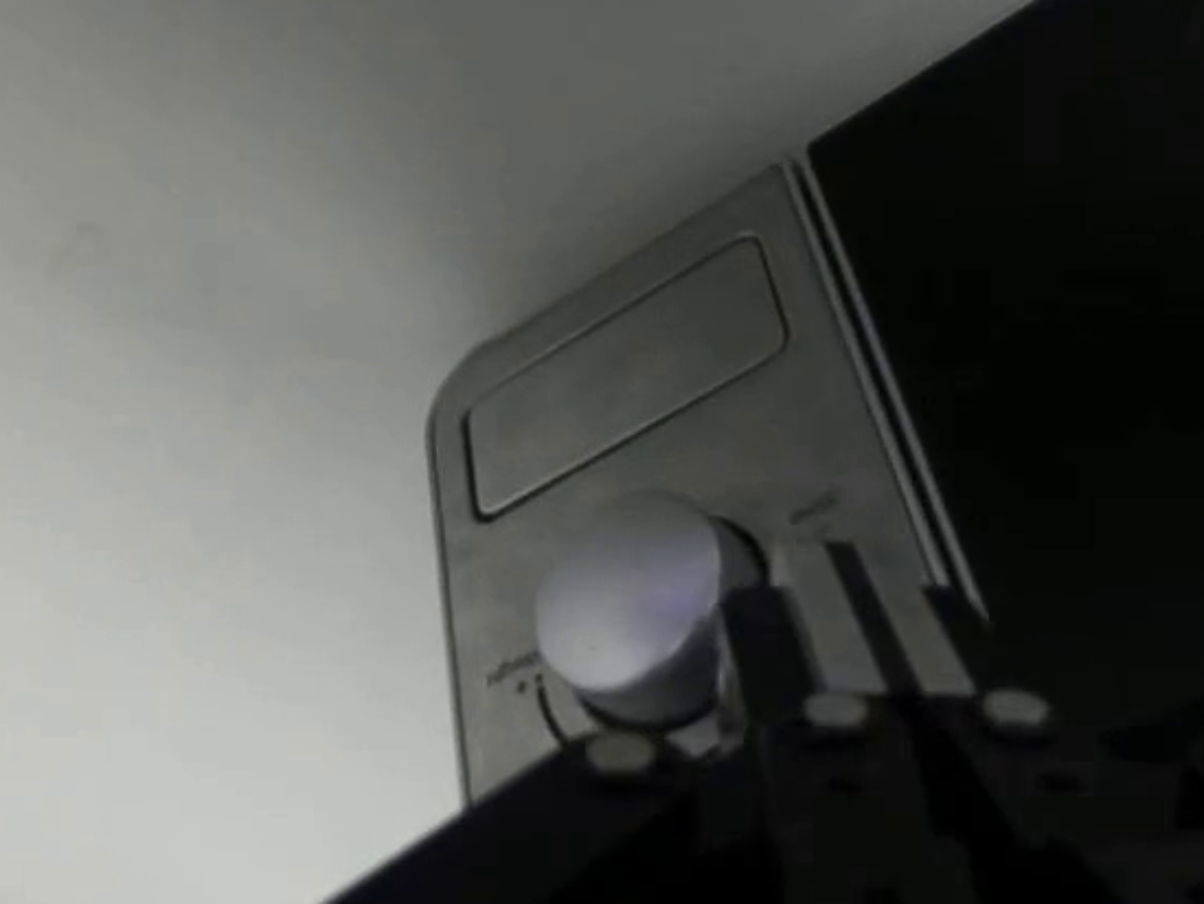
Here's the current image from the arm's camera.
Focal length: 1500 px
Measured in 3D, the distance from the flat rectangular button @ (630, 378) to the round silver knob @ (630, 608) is 49 mm.
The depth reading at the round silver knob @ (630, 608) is 203 mm.
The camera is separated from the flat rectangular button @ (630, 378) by 240 mm.
